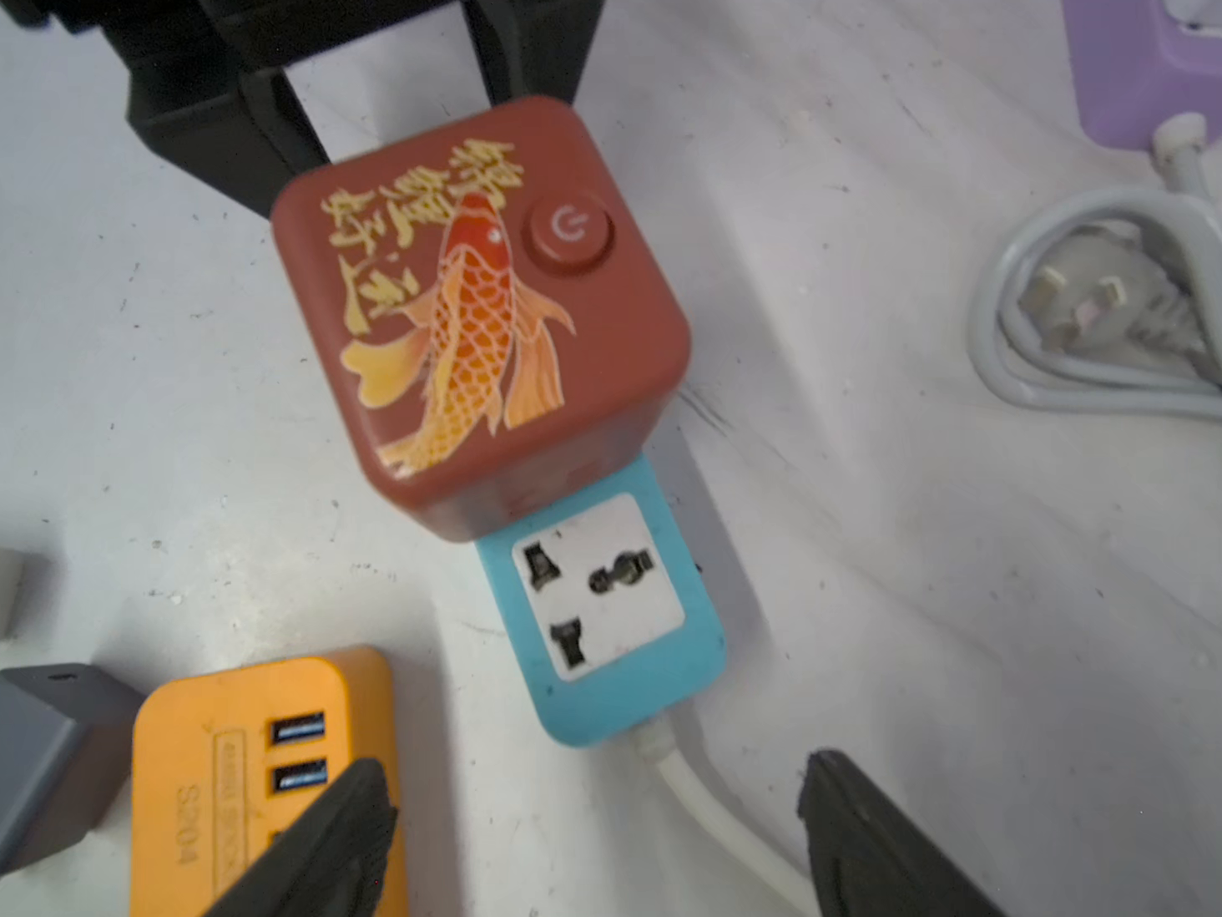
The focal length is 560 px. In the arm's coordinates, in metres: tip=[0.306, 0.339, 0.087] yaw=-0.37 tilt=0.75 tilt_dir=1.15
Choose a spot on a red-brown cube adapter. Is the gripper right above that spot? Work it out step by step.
Red-brown cube adapter: at (498, 325)
Spot straight below the gripper: (590, 754)
Error right in the picture: about -0.017 m
Error up in the picture: about 0.066 m
Picture right, in the arm's axes = (cos(yaw), sin(yaw)) = (cos(-0.37), sin(-0.37)) = (0.932, -0.362)
Picture up, in the arm's axes = (-sin(yaw), cos(yaw)) = (0.362, 0.932)
Move = error right * picture right + error up * picture up = -0.017 * (0.932, -0.362) + 0.066 * (0.362, 0.932) = (0.008, 0.068) m
New position = tip + move = (0.306, 0.339) + (0.008, 0.068) = (0.314, 0.407) m
Length of the move = sqrt(0.008^2 + 0.068^2) = 0.068 m
Lined up (within 0.02 m)? 0.068 >= 0.02, so no
